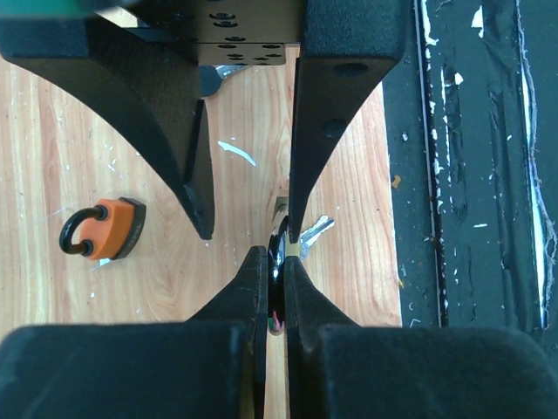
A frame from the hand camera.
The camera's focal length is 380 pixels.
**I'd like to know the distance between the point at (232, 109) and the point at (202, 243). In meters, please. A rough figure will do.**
approximately 0.10 meters

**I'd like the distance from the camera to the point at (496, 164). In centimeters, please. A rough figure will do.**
approximately 26 centimeters

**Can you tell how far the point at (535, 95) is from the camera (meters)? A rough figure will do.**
approximately 0.26 meters

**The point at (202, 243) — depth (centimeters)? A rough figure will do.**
approximately 29 centimeters

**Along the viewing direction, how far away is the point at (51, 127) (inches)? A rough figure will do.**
approximately 12 inches

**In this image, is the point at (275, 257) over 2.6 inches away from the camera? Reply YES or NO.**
YES

